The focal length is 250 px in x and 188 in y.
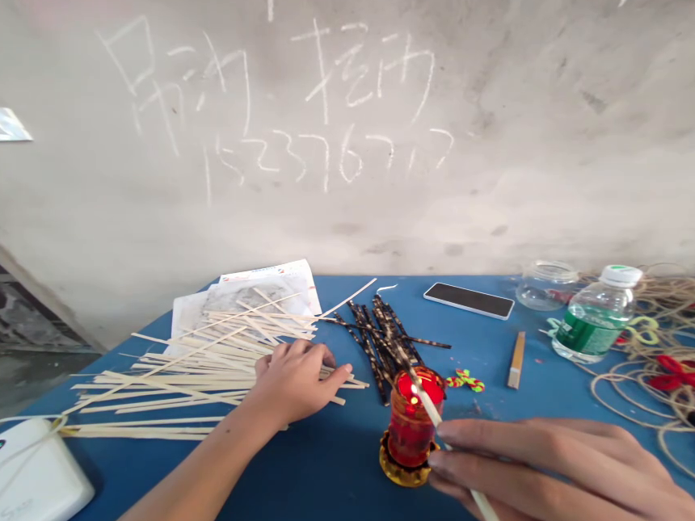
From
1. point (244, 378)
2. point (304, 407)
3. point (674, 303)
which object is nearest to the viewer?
point (304, 407)

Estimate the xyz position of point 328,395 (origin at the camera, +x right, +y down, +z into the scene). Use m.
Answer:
(-0.021, 0.199, 0.275)

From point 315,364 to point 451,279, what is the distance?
0.430 m

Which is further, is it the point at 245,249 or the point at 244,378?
the point at 245,249

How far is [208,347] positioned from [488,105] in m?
0.726

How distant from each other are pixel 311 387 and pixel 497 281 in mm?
510

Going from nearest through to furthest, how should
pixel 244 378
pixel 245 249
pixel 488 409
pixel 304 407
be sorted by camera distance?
pixel 304 407 < pixel 488 409 < pixel 244 378 < pixel 245 249

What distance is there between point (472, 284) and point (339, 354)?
1.201 feet

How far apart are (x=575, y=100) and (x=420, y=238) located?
41.1 cm

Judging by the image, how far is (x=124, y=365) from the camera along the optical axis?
1.323 feet

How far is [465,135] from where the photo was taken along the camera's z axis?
1.548ft

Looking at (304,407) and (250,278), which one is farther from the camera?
(250,278)

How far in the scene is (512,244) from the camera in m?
0.585

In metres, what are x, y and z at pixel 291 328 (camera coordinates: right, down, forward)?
(-0.096, 0.161, 0.451)

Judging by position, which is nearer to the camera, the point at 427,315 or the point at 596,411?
the point at 596,411

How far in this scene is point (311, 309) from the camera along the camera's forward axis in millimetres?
513

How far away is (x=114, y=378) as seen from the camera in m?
0.370

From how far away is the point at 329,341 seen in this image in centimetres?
42.3

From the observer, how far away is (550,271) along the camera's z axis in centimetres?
41.1

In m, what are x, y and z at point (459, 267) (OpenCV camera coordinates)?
(0.295, 0.025, 0.642)

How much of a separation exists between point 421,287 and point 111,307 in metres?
1.078

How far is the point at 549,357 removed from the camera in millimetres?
345

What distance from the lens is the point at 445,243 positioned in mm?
607
